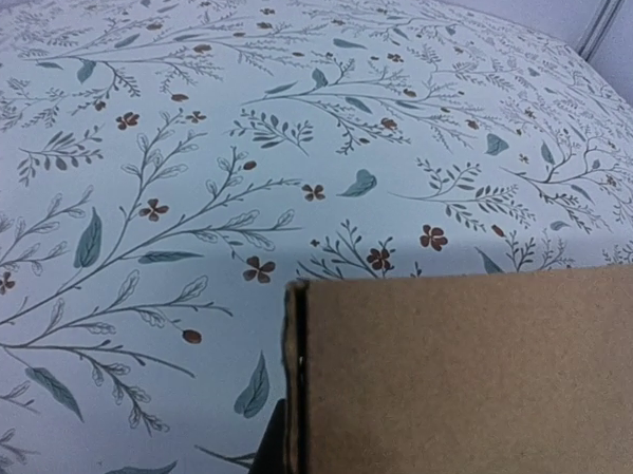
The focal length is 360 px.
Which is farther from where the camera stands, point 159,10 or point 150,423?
point 159,10

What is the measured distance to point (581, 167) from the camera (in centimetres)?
26.5

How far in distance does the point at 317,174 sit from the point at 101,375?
147 mm

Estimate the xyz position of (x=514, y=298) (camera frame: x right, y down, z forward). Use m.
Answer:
(0.035, 0.011, 0.057)

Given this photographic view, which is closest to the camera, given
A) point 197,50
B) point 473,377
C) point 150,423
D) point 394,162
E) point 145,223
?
point 473,377

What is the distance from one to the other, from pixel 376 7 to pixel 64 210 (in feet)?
1.334

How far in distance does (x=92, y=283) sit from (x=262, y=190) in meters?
0.097

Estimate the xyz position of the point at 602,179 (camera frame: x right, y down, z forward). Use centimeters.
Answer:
(27.1, -5.2, 26.4)

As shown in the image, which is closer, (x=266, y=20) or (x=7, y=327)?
(x=7, y=327)

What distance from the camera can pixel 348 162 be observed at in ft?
0.682

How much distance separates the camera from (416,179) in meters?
0.210

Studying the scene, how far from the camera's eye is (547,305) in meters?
0.056

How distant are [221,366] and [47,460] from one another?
85 mm

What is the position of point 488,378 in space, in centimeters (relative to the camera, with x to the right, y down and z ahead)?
(2.6, 2.1, 4.7)

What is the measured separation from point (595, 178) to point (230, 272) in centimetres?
32.0

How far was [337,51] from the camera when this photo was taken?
0.287m

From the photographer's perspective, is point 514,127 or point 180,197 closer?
point 180,197

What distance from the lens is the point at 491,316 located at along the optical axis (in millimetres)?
55

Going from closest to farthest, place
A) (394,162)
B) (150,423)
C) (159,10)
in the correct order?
1. (150,423)
2. (394,162)
3. (159,10)

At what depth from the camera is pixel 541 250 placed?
0.197 meters

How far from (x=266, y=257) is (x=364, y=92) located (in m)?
0.160

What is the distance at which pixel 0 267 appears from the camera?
0.132 metres

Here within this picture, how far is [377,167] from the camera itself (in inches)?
8.23
